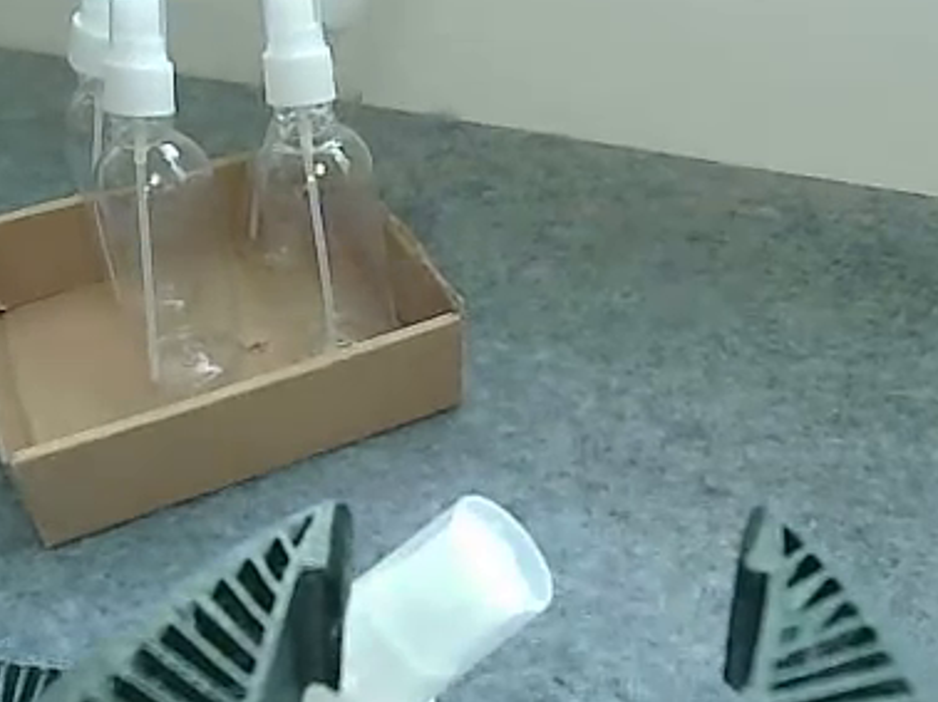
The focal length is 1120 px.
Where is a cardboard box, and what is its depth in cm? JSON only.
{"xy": [95, 450], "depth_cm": 34.5}
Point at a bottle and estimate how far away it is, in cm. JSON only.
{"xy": [155, 197], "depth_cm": 37.9}
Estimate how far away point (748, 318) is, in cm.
43.2
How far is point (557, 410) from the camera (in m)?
0.399
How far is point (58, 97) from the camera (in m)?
0.631
